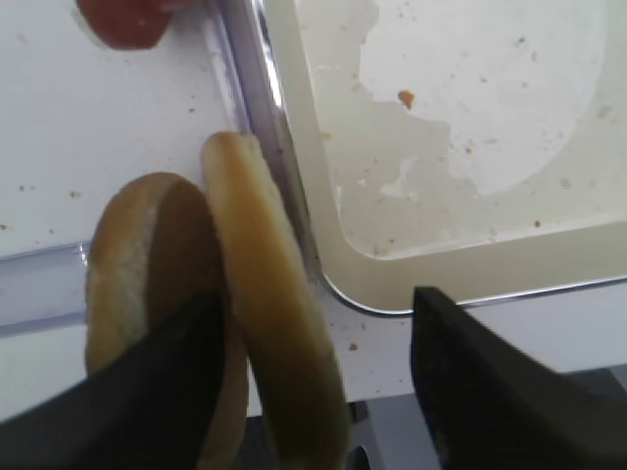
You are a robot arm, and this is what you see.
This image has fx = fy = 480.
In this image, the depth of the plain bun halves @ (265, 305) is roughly 9 centimeters.
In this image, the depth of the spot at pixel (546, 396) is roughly 7 centimeters.
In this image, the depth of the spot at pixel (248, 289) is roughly 9 centimeters.
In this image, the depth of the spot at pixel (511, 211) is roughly 18 centimeters.
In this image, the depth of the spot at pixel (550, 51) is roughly 16 centimeters.
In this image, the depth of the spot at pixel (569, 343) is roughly 21 centimeters.
